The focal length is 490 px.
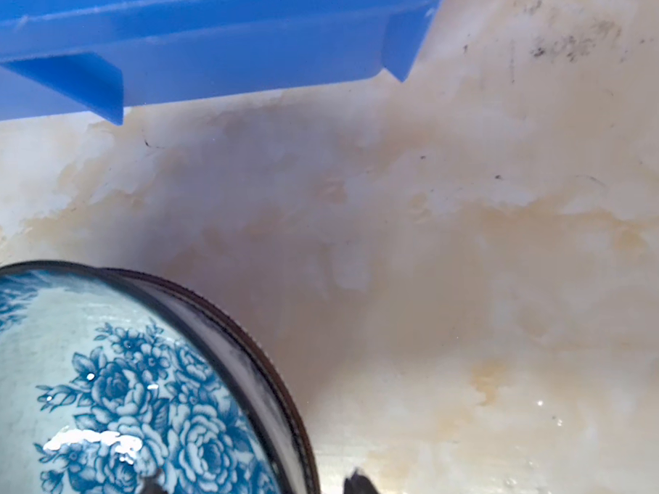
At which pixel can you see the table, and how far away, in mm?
(634, 264), 171 mm

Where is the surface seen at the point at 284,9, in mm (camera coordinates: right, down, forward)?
(-8, -39, 84)

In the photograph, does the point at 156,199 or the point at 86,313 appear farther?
the point at 156,199

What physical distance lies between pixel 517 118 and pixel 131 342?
14.1 cm

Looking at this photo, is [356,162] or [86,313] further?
[356,162]

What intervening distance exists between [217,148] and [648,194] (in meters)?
0.142

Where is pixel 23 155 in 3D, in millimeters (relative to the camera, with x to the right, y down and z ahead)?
(-124, -35, 180)

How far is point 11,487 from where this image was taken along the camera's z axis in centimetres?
13.4

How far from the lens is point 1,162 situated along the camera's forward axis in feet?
0.593

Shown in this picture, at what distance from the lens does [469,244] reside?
173 mm

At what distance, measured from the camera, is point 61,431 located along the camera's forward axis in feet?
0.465

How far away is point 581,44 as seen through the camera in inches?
6.72

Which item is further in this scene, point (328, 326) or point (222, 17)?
point (328, 326)

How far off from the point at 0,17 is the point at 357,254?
12.4 centimetres

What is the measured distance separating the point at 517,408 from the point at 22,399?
0.155 meters

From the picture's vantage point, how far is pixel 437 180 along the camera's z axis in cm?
17.3

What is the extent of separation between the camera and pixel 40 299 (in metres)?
0.109

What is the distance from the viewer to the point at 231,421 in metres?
0.136
